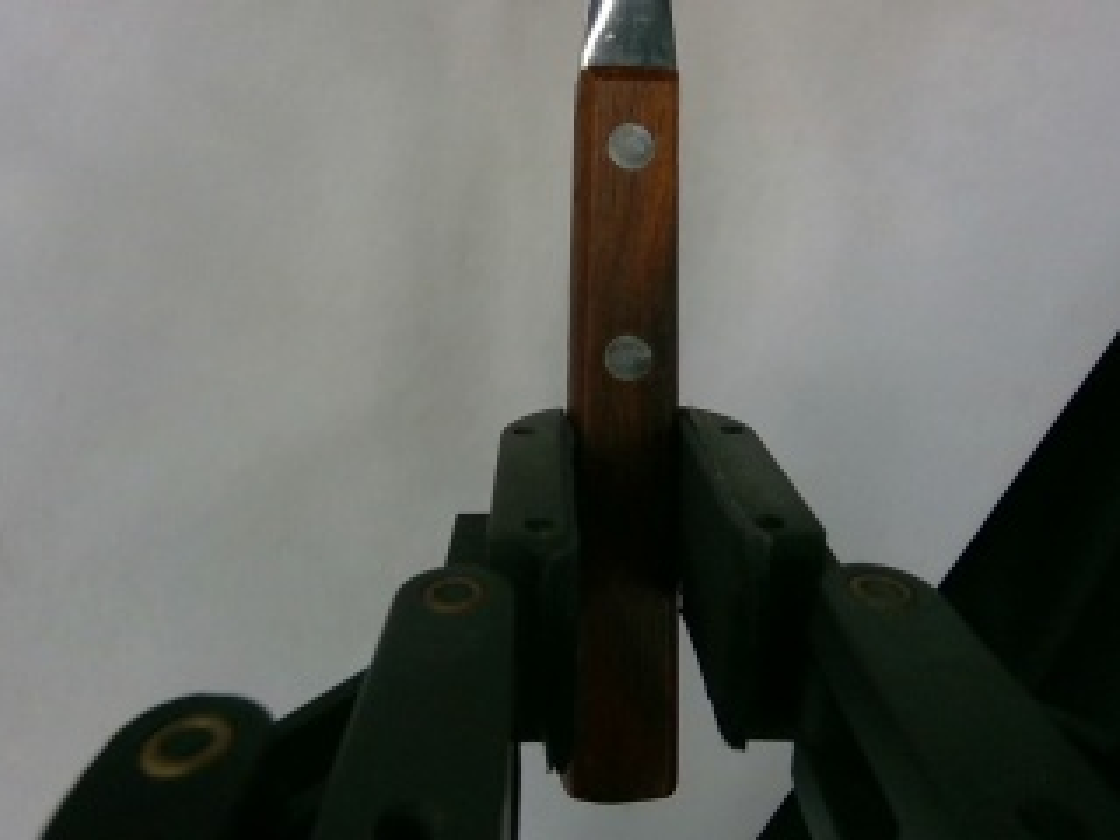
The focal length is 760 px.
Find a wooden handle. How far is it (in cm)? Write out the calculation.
Position in the image: (624, 229)
Endpoints: (579, 435), (670, 435)
Size in the image = 670 - 579 = 91 px
True size ≈ 1.0 cm
Depth = focal length · true size / size in the image = 760 · 1.0 / 91 = 8.4 cm
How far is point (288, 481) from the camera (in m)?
0.139
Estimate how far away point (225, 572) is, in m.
0.139
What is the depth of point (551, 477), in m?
0.078
